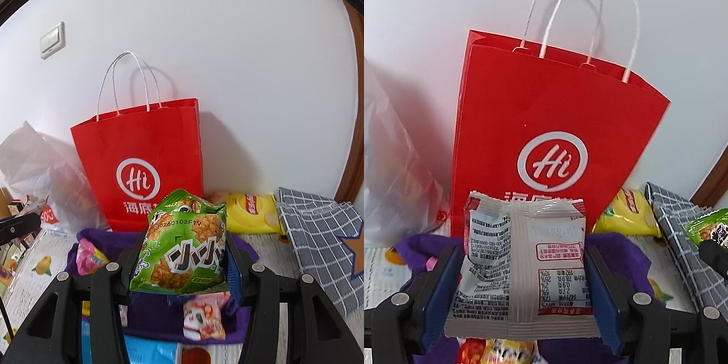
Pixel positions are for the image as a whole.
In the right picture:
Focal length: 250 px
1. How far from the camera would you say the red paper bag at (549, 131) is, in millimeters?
263
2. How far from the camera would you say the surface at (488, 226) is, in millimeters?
114
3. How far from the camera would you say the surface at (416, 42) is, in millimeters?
244
